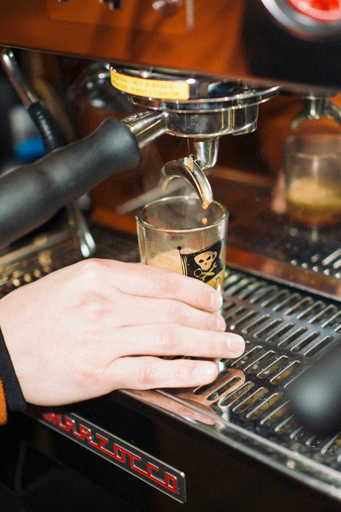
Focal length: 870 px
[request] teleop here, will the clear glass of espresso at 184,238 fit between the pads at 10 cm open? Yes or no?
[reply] Yes.
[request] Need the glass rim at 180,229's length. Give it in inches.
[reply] around 2.4 in
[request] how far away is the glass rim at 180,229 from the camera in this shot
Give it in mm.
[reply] 549 mm, roughly.
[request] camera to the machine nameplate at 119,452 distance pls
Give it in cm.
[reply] The camera is 53.4 cm from the machine nameplate at 119,452.
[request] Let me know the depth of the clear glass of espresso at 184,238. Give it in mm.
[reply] The camera is 555 mm from the clear glass of espresso at 184,238.
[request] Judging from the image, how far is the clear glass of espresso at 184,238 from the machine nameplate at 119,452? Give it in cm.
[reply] Best guess: 14.0 cm.
